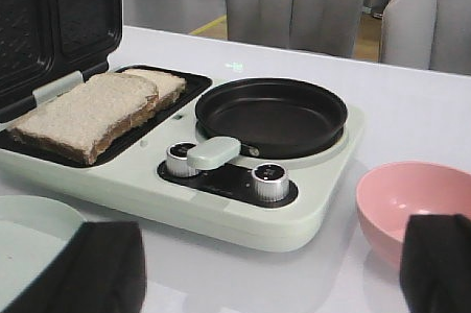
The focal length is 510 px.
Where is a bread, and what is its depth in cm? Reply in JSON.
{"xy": [79, 123], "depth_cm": 50.2}
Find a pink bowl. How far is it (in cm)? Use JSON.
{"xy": [400, 190], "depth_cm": 48.8}
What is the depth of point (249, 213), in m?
0.416
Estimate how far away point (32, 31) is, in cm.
55.6
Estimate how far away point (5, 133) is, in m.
0.525
